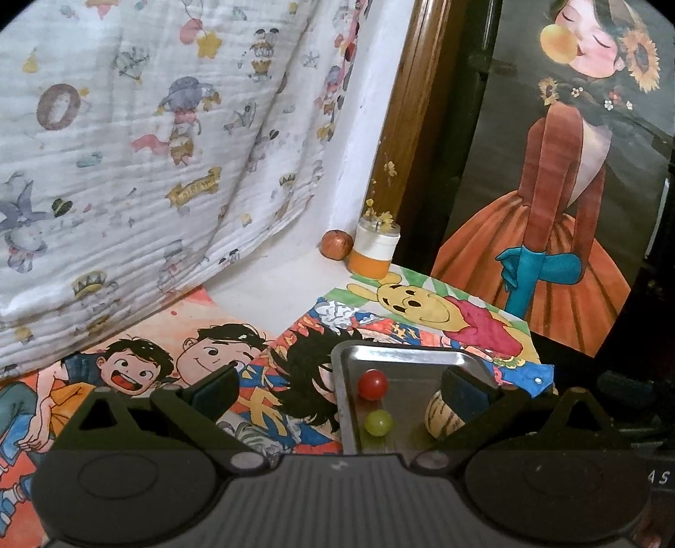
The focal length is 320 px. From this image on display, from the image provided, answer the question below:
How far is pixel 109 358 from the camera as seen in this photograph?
248mm

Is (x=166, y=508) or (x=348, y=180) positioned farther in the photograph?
(x=348, y=180)

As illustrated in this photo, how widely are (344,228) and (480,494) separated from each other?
68.5 centimetres

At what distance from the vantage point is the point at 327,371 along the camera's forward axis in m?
0.34

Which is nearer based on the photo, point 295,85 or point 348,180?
point 295,85

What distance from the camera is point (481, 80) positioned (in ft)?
2.19

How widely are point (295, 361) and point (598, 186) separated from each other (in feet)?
2.79

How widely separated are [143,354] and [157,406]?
0.25 metres

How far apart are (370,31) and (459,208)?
504mm

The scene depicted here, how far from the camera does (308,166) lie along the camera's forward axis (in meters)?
0.49

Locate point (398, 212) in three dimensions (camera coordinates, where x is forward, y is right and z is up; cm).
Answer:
(66.4, 13.1, 13.3)

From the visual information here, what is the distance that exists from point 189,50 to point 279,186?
0.780ft

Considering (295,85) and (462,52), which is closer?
(295,85)

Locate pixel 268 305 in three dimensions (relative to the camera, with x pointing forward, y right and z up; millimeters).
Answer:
(435, -97, -43)

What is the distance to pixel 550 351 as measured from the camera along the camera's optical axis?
76.7cm

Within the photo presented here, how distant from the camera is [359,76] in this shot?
0.57 metres

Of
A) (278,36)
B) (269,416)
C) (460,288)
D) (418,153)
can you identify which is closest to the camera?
(269,416)

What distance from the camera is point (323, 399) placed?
0.29 meters

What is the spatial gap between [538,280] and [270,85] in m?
0.79

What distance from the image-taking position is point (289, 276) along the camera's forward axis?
533mm

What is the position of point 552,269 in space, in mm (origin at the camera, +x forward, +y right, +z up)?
(717, 582, 20)

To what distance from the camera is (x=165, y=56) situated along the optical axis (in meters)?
0.19

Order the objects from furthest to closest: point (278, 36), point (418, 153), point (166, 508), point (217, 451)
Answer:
point (418, 153), point (278, 36), point (217, 451), point (166, 508)
